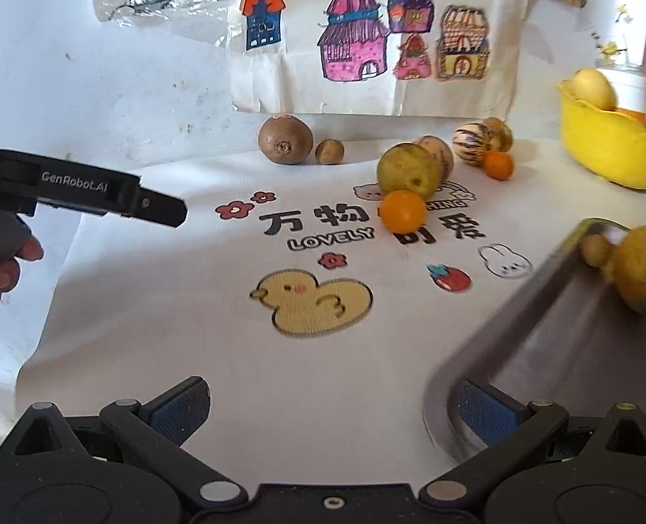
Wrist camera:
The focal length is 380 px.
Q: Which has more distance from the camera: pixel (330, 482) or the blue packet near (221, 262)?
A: No blue packet in this image
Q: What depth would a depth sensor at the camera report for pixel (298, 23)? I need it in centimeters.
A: 35.0
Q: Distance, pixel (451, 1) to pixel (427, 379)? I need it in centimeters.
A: 42.4
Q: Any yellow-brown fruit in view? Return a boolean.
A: True
